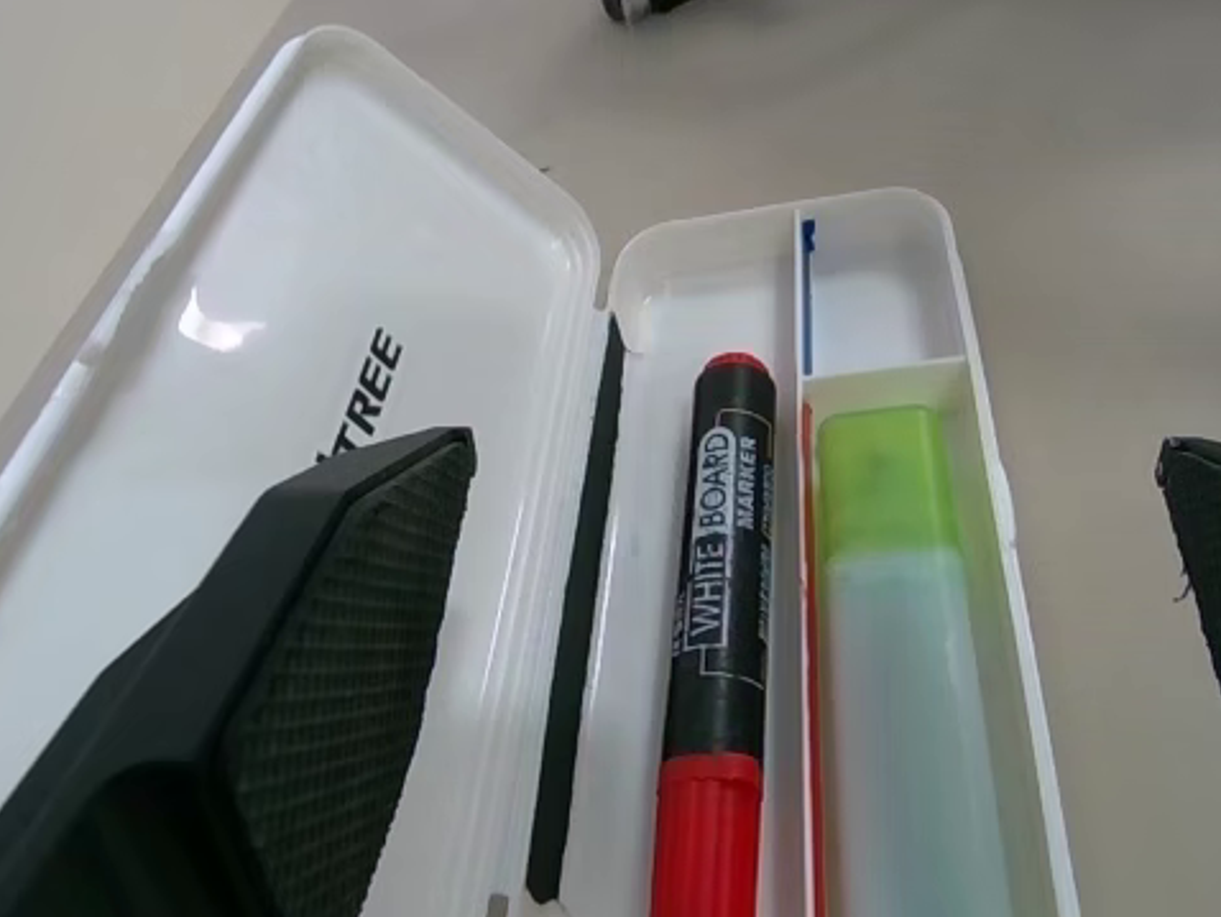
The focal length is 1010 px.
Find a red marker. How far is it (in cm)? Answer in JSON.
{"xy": [711, 782], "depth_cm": 17.0}
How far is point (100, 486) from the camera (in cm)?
13.7
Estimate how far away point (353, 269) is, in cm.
18.0
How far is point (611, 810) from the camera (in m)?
0.180
